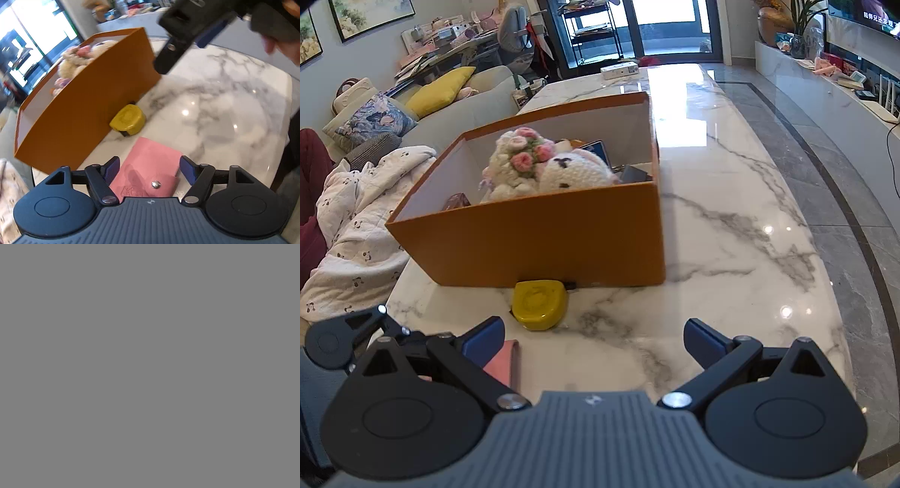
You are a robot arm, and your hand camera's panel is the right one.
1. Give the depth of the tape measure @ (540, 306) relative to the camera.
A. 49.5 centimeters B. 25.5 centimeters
B
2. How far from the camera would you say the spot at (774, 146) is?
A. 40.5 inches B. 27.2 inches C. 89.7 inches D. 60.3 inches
A
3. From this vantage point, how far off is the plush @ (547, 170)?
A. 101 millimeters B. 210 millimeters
B
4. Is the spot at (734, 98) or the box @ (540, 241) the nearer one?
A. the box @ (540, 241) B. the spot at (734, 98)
A
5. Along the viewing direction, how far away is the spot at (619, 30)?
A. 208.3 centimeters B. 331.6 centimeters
A
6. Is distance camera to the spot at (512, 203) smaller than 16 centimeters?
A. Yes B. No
B
